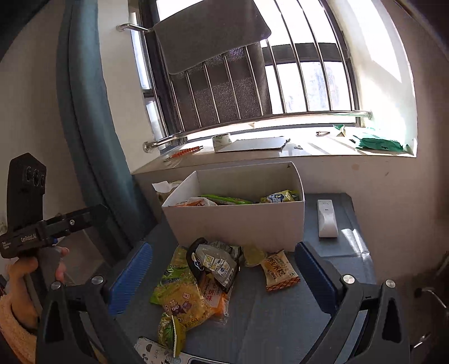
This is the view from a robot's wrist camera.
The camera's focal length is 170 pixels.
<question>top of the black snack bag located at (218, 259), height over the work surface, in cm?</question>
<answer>7.5</answer>
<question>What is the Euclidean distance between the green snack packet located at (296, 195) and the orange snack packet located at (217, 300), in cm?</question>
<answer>25.8</answer>
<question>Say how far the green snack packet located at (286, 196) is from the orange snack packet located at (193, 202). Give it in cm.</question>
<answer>18.7</answer>
